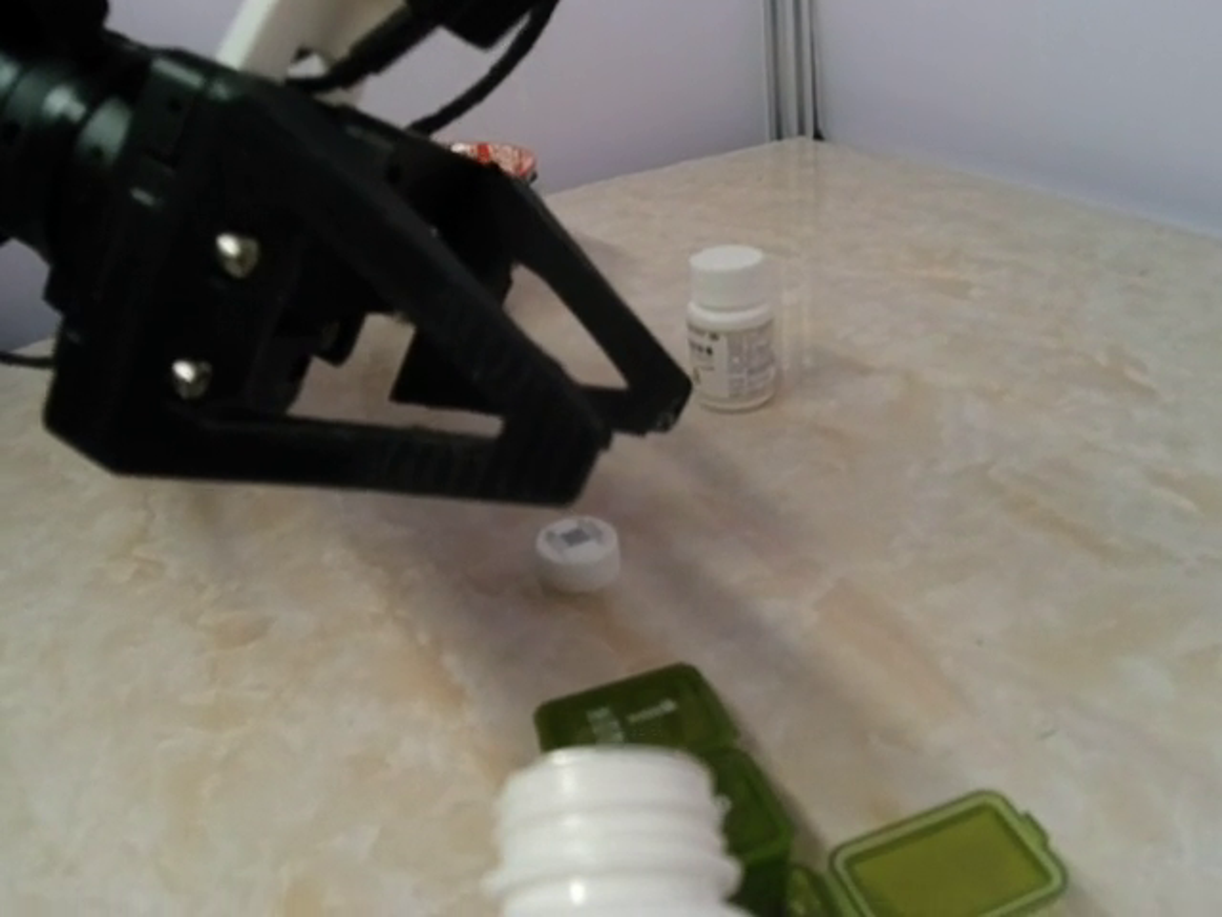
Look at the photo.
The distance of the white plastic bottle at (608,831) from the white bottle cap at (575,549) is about 210 millimeters.
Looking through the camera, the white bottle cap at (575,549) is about 293 millimeters away.
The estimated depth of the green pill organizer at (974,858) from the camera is 173 millimeters.
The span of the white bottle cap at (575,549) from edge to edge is 25 millimeters.
